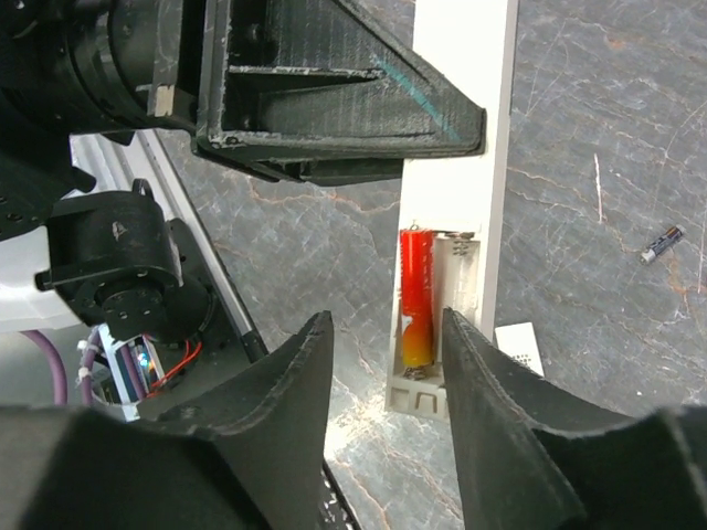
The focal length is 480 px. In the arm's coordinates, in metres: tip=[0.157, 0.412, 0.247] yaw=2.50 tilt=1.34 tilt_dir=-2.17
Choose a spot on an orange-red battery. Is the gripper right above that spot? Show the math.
Orange-red battery: at (419, 353)
Going straight down, the gripper lands at: (388, 322)
Offset right in the picture ≈ 0.009 m
Offset up in the picture ≈ -0.011 m
Picture right, in the arm's axes = (cos(yaw), sin(yaw)) = (cos(2.50), sin(2.50)) = (-0.801, 0.598)
Picture up, in the arm's axes = (-sin(yaw), cos(yaw)) = (-0.598, -0.801)
Move = offset right × picture right + offset up × picture up = 0.009 × (-0.801, 0.598) + (-0.011) × (-0.598, -0.801) = (-0.001, 0.014) m
Goal = tip + move = (0.157, 0.412) + (-0.001, 0.014) = (0.156, 0.426) m
Length of the move = √((-0.001)² + 0.014²) = 0.014 m
Lined up (within 0.02 m)? 0.014 < 0.02, so yes
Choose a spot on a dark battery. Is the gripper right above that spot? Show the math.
Dark battery: at (662, 243)
Going straight down, the gripper lands at: (388, 322)
Offset right in the picture ≈ 0.177 m
Offset up in the picture ≈ 0.129 m
Picture right, in the arm's axes = (cos(yaw), sin(yaw)) = (cos(2.50), sin(2.50)) = (-0.801, 0.598)
Picture up, in the arm's axes = (-sin(yaw), cos(yaw)) = (-0.598, -0.801)
Move = offset right × picture right + offset up × picture up = 0.177 × (-0.801, 0.598) + 0.129 × (-0.598, -0.801) = (-0.219, 0.003) m
Goal = tip + move = (0.157, 0.412) + (-0.219, 0.003) = (-0.062, 0.415) m
Length of the move = √((-0.219)² + 0.003²) = 0.219 m
Lined up (within 0.02 m)? 0.219 ≥ 0.02, so no
